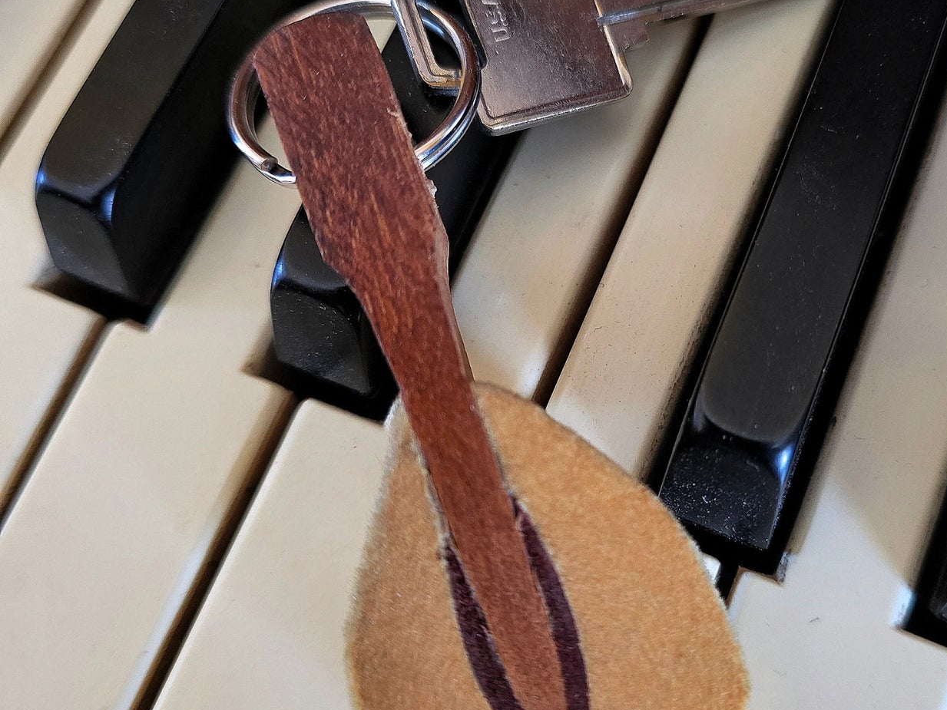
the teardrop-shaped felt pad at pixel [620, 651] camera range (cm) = 14
